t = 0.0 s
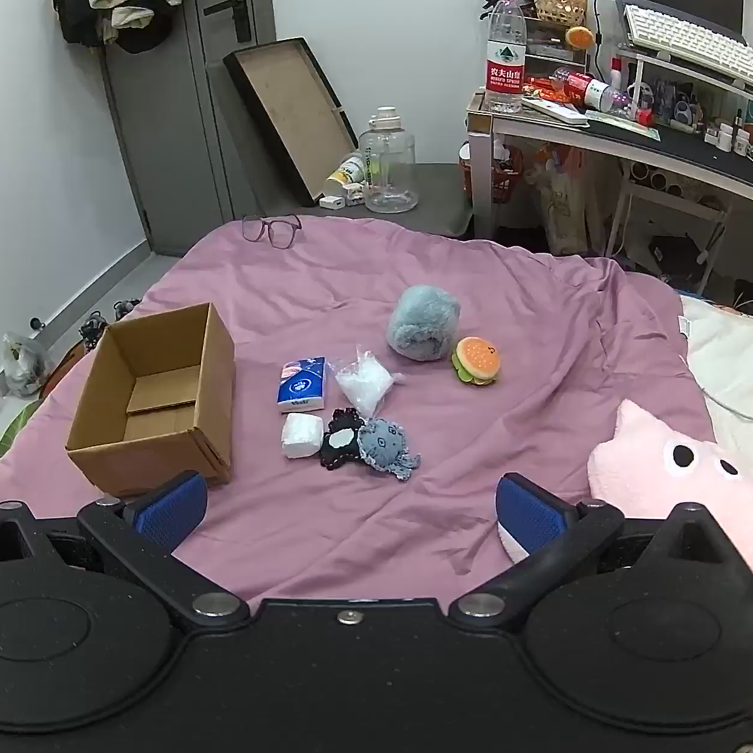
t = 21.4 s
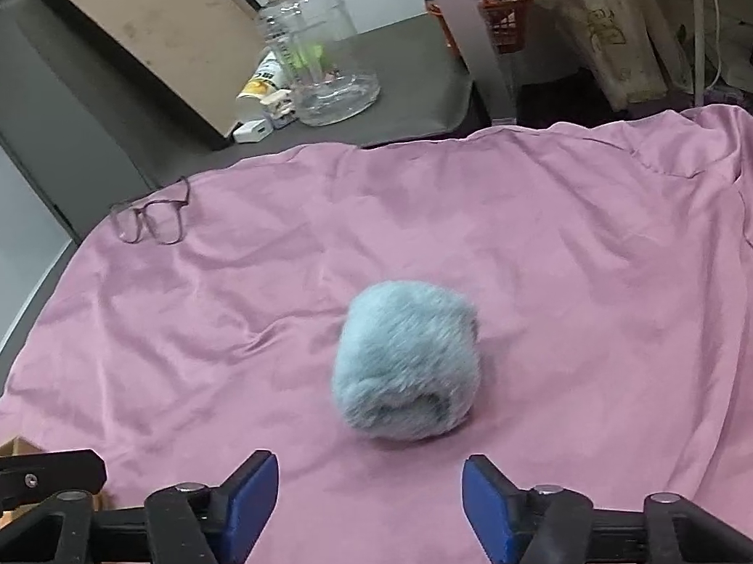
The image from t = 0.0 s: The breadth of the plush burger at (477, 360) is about six centimetres.
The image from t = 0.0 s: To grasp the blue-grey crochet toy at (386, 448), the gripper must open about seven centimetres.
